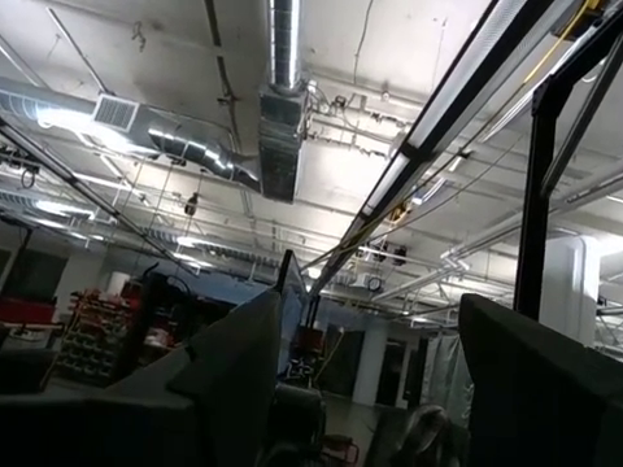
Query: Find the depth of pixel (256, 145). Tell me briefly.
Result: It's 3.73 m away.
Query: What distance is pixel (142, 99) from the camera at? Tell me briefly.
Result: 3.42 m or so.
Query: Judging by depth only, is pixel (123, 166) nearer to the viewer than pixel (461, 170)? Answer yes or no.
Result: No
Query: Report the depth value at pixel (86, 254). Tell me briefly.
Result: 4.86 m or so.
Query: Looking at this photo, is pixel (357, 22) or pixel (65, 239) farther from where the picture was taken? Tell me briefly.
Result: Pixel (65, 239) is the farther one.
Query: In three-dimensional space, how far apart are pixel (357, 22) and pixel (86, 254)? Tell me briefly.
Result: roughly 4.07 m
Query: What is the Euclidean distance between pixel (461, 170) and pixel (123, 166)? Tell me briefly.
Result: Around 3.35 m.
